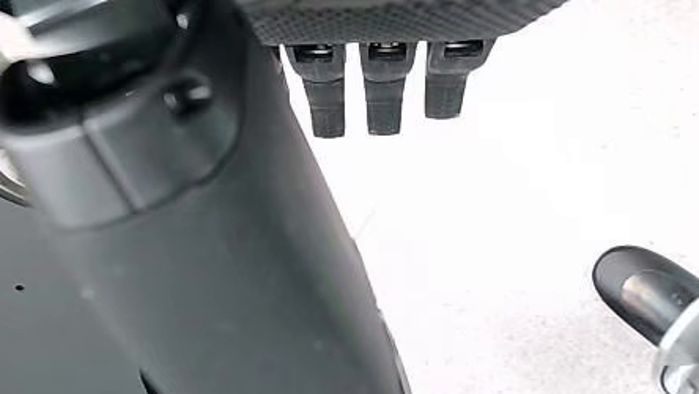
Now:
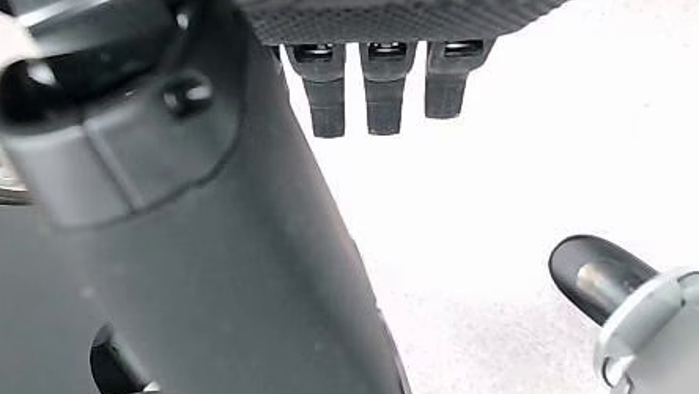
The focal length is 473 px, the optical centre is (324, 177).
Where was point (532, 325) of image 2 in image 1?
[576, 337]
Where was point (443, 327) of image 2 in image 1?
[483, 338]
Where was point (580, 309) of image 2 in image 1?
[626, 322]
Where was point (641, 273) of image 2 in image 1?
[690, 286]
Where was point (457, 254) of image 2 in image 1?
[497, 264]
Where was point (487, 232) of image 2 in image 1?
[527, 242]
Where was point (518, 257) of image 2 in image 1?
[560, 268]
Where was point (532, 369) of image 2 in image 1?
[577, 382]
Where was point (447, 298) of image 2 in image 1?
[487, 309]
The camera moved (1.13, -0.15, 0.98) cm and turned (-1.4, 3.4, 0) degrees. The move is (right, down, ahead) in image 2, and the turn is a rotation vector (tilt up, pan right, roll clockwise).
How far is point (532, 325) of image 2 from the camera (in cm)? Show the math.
Same point in image 1: (576, 337)
Lens distortion: small
With the camera's turn undone = (576, 337) rotated by (1.4, -3.4, 0) degrees = (539, 320)
Disparity in x = 539 - 532 = 7 px, too small to triangulate
Estimated depth ≈ 45.9 cm
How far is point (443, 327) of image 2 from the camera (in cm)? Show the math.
Same point in image 1: (483, 338)
Lens distortion: small
With the camera's turn undone = (483, 338) rotated by (1.4, -3.4, 0) degrees = (451, 322)
Disparity in x = 451 - 443 = 8 px, too small to triangulate
Estimated depth ≈ 49.2 cm
